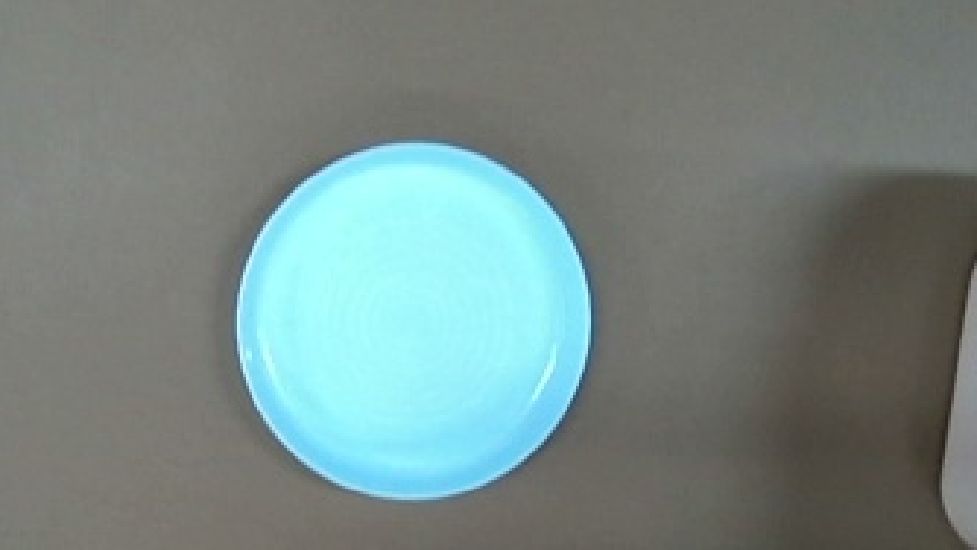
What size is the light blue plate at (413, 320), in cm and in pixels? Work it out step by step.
True size ≈ 18.6 cm
Opposite edges: (413, 144), (413, 498)
Apparent size = 498 - 144 = 354 px
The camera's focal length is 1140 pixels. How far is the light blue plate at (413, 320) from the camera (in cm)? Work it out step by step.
Distance = focal length × true size / apparent size = 1140 × 18.6 / 354 = 59.9 cm
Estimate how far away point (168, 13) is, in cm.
58.4
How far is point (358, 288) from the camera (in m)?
0.604
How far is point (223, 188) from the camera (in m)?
0.598
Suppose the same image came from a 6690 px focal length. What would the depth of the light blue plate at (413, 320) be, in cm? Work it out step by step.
Distance = focal length × true size / apparent size = 6690 × 18.6 / 354 = 351.5 cm
